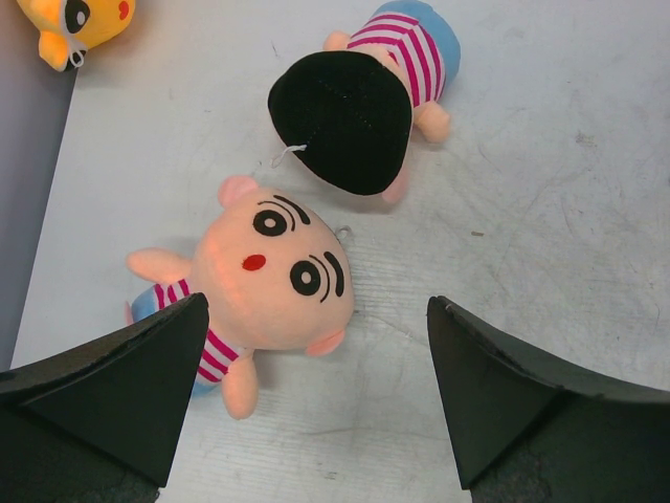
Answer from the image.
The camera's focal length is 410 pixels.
**Question:** Please tell me the depth of the spot at (70, 46) as seen from the camera. I need it in centimetres.
**Answer:** 35.1 cm

**Question:** Find the depth of the face-down boy located at (345, 121). I need it in centimetres.
**Answer:** 28.1 cm

**Question:** Find the depth of the spot at (296, 259). I need it in centimetres.
**Answer:** 26.1 cm

**Question:** Which of these two is further from the camera: the spot at (218, 240), the spot at (156, 161)?
**Answer:** the spot at (156, 161)

**Question:** How far does the camera sit from the face-up boy located at (274, 275)? I need it in centimetres.
**Answer:** 25.3 cm

**Question:** Depth of the spot at (598, 337) from the viewer? I need it in centimetres.
**Answer:** 33.2 cm

**Question:** In this picture, how far from the camera is the spot at (241, 365)? I need it in centimetres.
**Answer:** 28.8 cm

**Question:** Quick one: depth of the spot at (436, 117)? I need it in centimetres.
**Answer:** 33.6 cm

